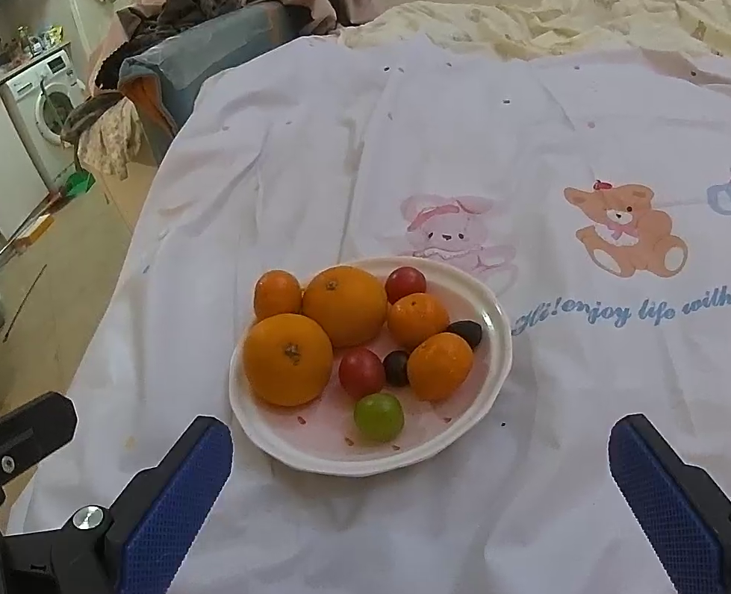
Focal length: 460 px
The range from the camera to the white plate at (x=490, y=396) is 0.260 m.
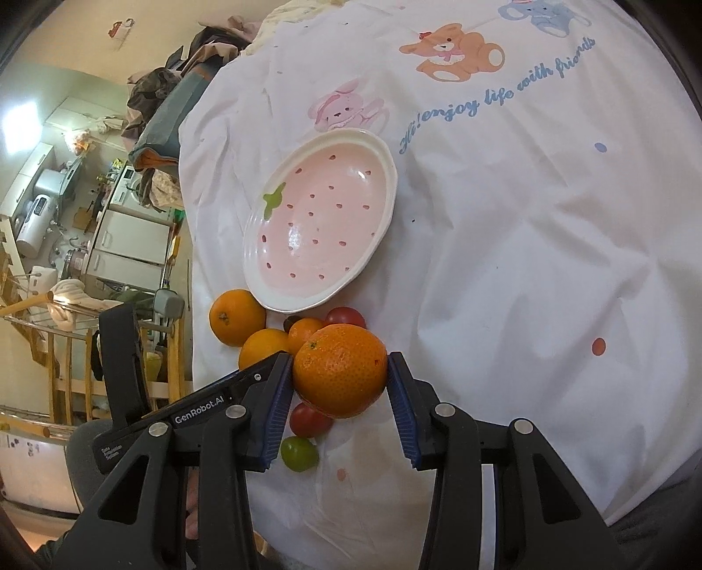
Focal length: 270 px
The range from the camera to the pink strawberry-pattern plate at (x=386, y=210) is 0.196 m.
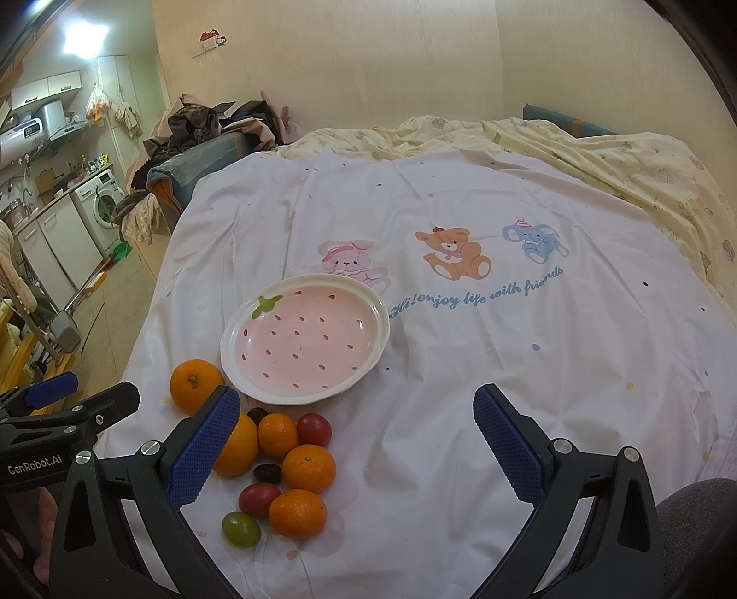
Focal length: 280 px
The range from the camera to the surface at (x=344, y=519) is 0.177 m.
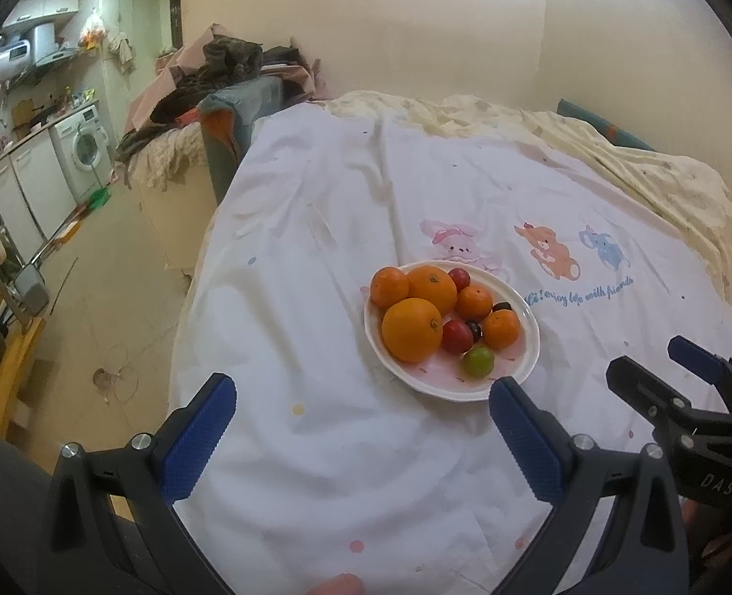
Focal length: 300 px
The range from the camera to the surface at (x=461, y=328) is 0.301 m.
